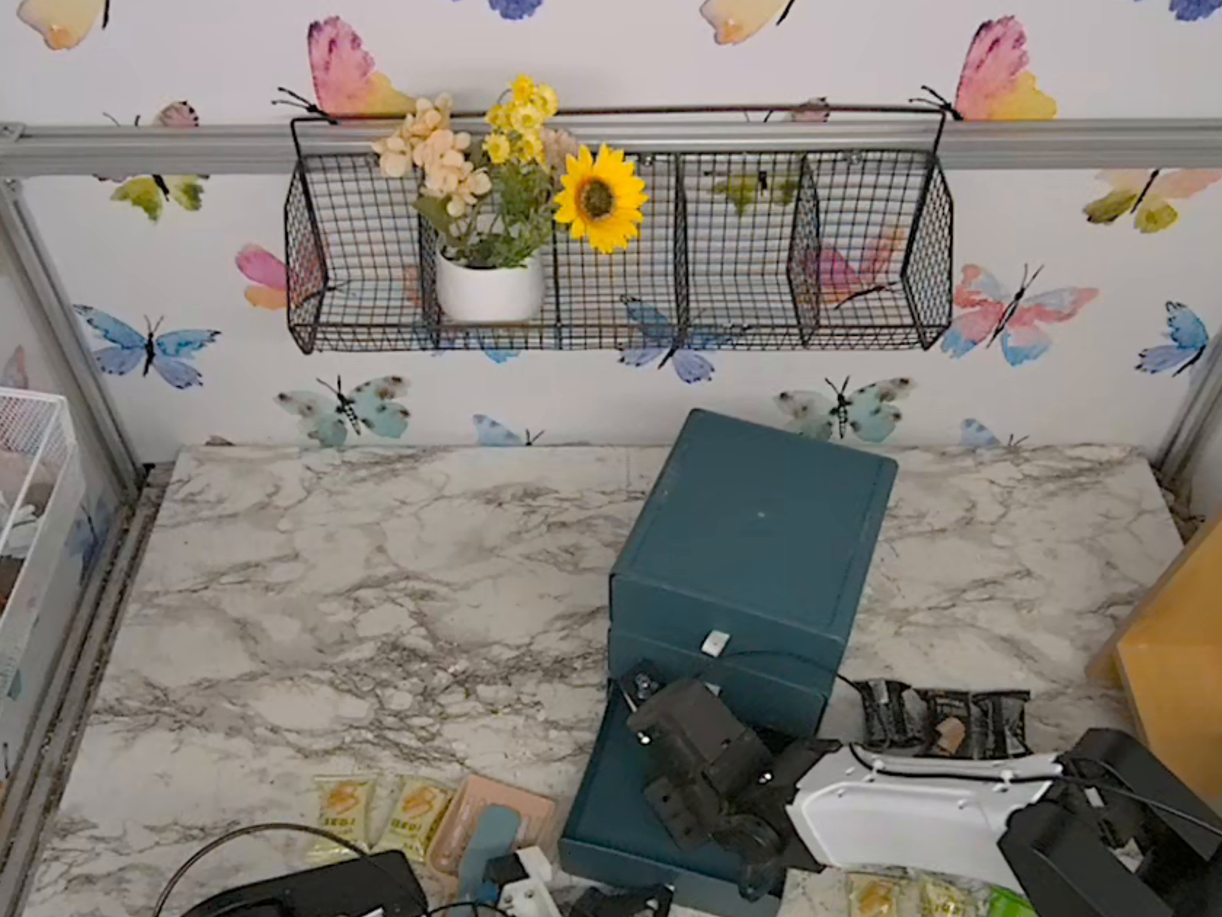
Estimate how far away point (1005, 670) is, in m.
1.06
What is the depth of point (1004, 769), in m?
0.58
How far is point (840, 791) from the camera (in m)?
0.66
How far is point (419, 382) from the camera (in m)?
1.19
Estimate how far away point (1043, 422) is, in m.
1.21
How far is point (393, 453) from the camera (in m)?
1.24
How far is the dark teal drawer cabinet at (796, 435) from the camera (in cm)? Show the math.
Edge pixels: (697, 408), (895, 462)
Actual size ~ 17.3 cm
Size in the image = sqrt((895 - 697)**2 + (462 - 408)**2) = 205 px
Focal length ~ 1100 px
Depth = focal length * actual size / size in the image = 1100 * 17.3 / 205 = 92.8 cm
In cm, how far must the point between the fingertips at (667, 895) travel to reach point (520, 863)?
12.5
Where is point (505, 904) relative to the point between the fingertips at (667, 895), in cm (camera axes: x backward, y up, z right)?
4.8, 0.7, -12.7
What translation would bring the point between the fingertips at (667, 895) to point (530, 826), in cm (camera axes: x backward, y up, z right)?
-7.7, 3.9, -11.5
